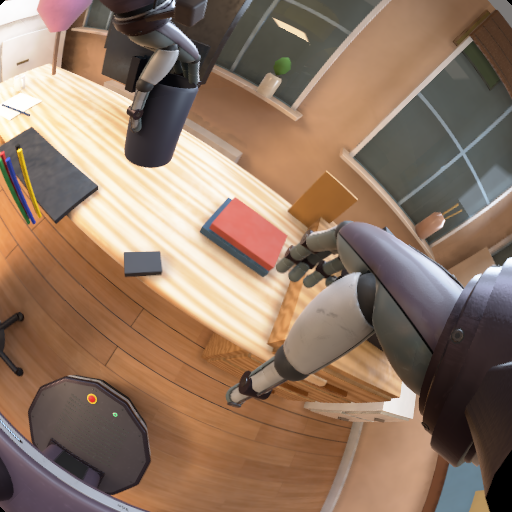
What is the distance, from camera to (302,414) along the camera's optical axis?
4.091ft

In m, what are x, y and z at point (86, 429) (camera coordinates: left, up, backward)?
(0.717, -0.734, -0.493)

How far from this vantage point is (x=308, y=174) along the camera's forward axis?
4.861ft

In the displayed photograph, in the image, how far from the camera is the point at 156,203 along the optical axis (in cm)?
62.4

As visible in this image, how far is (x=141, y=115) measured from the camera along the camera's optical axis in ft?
0.692

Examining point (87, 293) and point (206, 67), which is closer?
point (206, 67)

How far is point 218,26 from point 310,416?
2239 mm

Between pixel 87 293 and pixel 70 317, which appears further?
pixel 87 293

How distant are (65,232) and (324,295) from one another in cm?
160.8

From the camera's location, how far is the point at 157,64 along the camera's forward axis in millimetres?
156

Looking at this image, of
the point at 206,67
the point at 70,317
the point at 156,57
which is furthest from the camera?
the point at 70,317

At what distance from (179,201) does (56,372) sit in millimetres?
1145

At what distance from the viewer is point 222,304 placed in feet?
1.910

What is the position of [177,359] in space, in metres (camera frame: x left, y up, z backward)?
(0.451, -0.594, -1.087)

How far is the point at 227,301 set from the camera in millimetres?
594

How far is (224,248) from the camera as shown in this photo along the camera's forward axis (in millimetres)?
663

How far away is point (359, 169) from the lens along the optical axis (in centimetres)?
113.0

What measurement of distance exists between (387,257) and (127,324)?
1299 millimetres

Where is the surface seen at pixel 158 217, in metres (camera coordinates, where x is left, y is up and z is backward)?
(0.297, 0.117, -0.606)

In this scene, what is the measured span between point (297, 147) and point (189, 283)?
1250 millimetres

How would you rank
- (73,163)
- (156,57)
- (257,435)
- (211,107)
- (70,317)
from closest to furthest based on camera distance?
(156,57) < (73,163) < (70,317) < (257,435) < (211,107)

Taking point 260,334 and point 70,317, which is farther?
point 70,317

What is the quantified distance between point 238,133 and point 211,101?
0.337 m
